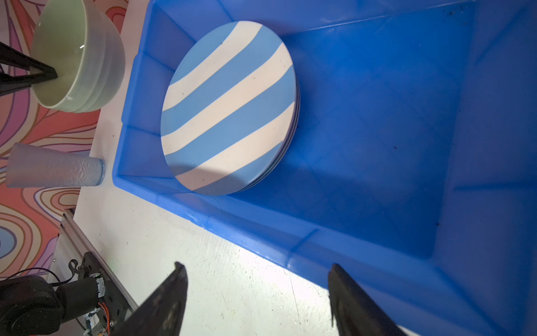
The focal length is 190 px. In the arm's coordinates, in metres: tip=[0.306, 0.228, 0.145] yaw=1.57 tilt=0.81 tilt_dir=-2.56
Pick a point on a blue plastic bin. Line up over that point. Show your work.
Blue plastic bin: pixel (400, 191)
Where the gripper would land: (281, 257)
Gap right in the picture ≈ 0.080 m
Gap up in the picture ≈ 0.043 m
Picture right, in the arm's axes = (cos(yaw), sin(yaw)) = (cos(1.57), sin(1.57)) = (0.001, 1.000)
Picture up, in the arm's axes = (-sin(yaw), cos(yaw)) = (-1.000, 0.001)
Move = gap right × picture right + gap up × picture up = 0.080 × (0.001, 1.000) + 0.043 × (-1.000, 0.001) = (-0.043, 0.080) m
New position = tip + move = (0.306, 0.228) + (-0.043, 0.080) = (0.263, 0.308) m
Length of the move = √((-0.043)² + 0.080²) = 0.091 m
Lined up before moving (within 0.02 m)? 0.091 ≥ 0.02, so no
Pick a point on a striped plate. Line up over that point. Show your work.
Striped plate: pixel (230, 109)
Where the gripper would land: (281, 257)
Gap right in the picture ≈ -0.082 m
Gap up in the picture ≈ 0.139 m
Picture right, in the arm's axes = (cos(yaw), sin(yaw)) = (cos(1.57), sin(1.57)) = (0.001, 1.000)
Picture up, in the arm's axes = (-sin(yaw), cos(yaw)) = (-1.000, 0.001)
Move = gap right × picture right + gap up × picture up = -0.082 × (0.001, 1.000) + 0.139 × (-1.000, 0.001) = (-0.139, -0.082) m
New position = tip + move = (0.306, 0.228) + (-0.139, -0.082) = (0.167, 0.146) m
Length of the move = √((-0.139)² + (-0.082)²) = 0.161 m
Lined up before moving (within 0.02 m)? 0.161 ≥ 0.02, so no
